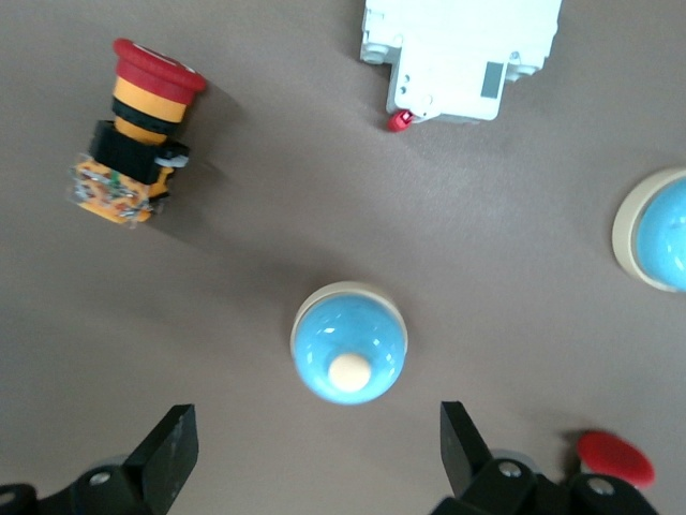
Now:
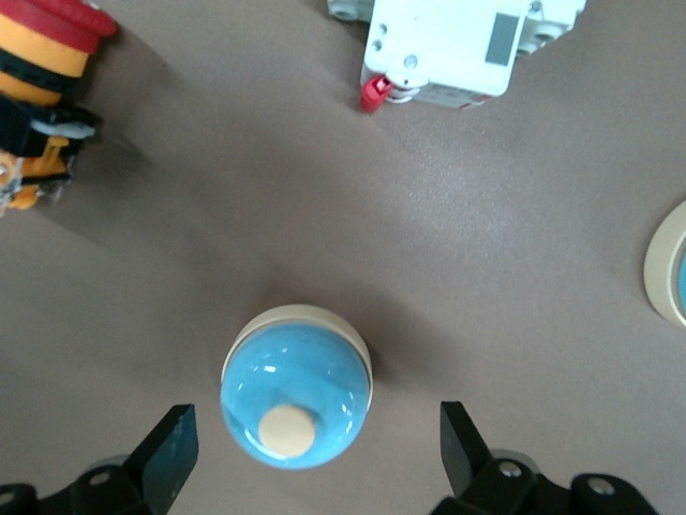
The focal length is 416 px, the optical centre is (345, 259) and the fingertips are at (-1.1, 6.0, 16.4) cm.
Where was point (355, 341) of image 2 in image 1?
[392, 306]
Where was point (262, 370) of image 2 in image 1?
[324, 331]
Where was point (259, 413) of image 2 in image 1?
[327, 362]
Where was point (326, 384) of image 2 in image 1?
[374, 338]
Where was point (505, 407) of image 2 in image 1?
[510, 352]
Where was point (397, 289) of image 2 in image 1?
[421, 264]
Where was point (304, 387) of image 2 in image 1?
[358, 341]
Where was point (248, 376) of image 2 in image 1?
[314, 336]
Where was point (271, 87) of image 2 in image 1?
[319, 116]
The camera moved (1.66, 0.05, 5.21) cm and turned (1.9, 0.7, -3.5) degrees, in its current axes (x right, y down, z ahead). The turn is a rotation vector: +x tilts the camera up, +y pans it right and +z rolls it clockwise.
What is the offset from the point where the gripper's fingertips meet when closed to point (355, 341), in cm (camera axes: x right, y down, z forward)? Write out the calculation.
In image 1: (392, 306)
Lens distortion: small
Without the rotation = (392, 306) rotated by (-1.9, -0.7, 3.5) degrees = (384, 323)
Parallax in x = 384 − 355 = 29 px
Pixels from centre = 384 − 345 = 39 px
Depth = (focal length × move right − pixels from centre × move ahead) ÷ parallax = (416 × 1.66 − 39 × 5.21) ÷ 29 = (690.56 − 203.19) ÷ 29 = 487.37 ÷ 29 = 16.8 cm
Right of the camera = (x − centre x) × depth ÷ focal length = (355 − 345) × 16.8 ÷ 416 = 0.4 cm
Down from the camera = (y − centre y) × depth ÷ focal length = (341 − 259) × 16.8 ÷ 416 = 3.3 cm
Offset = (right, down, depth) − fingertips = (0.4, 3.3, 16.8) − (-1.1, 6.0, 16.4) = (1.5, -2.7, 0.4) cm
Between the fingers? no
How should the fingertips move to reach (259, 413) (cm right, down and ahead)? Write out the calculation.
In image 1: (327, 362)
Lens distortion: small
Without the rotation = (327, 362) rotated by (-1.9, -0.7, 3.5) degrees = (315, 375)
Parallax in x = 315 − 259 = 56 px
Pixels from centre = 315 − 345 = -30 px
Depth = (focal length × move right − pixels from centre × move ahead) ÷ parallax = (416 × 1.66 − (-30) × 5.21) ÷ 56 = (690.56 − (-156.3)) ÷ 56 = 846.86 ÷ 56 = 15.1 cm
Right of the camera = (x − centre x) × depth ÷ focal length = (259 − 345) × 15.1 ÷ 416 = -3.1 cm
Down from the camera = (y − centre y) × depth ÷ focal length = (413 − 259) × 15.1 ÷ 416 = 5.6 cm
Offset = (right, down, depth) − fingertips = (-3.1, 5.6, 15.1) − (-1.1, 6.0, 16.4) = (-2.0, -0.4, -1.3) cm
Between the fingers? maybe
